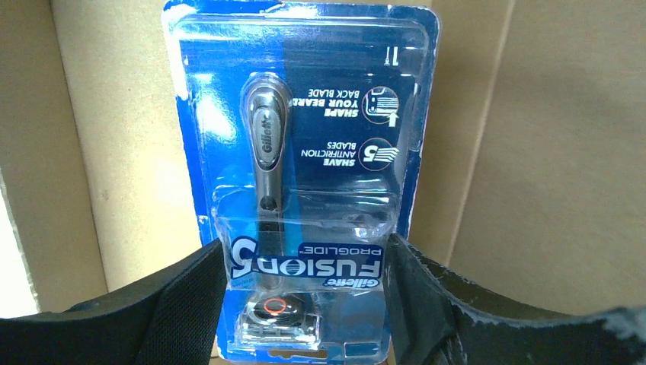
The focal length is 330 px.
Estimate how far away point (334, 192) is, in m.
0.13
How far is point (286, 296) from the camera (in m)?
0.14
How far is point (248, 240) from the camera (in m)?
0.13
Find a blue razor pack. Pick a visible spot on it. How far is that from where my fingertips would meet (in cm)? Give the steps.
Where the fingertips would meet: pixel (310, 239), depth ~ 14.8 cm
Blue razor pack: pixel (303, 75), depth ~ 10.9 cm
Ahead = object depth - fingertip depth = 10.9 - 14.8 = -3.9 cm
Right of the fingertips ~ 0.0 cm
Down from the fingertips ~ -6.1 cm
Distance = sqrt(ahead**2 + right**2 + down**2) = sqrt((-3.9)**2 + 0.0**2 + (-6.1)**2) = 7.2 cm
